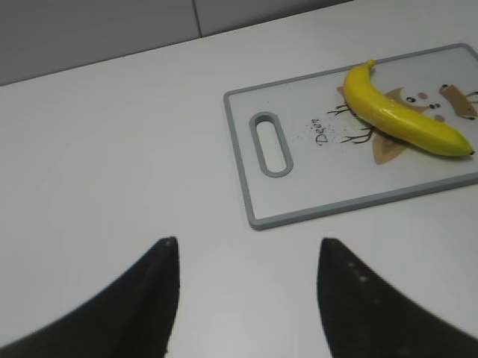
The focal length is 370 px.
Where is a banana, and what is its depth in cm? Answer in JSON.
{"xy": [390, 117], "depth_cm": 43.2}
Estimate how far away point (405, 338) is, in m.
0.07
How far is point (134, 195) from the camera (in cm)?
45.4
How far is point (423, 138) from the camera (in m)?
0.42
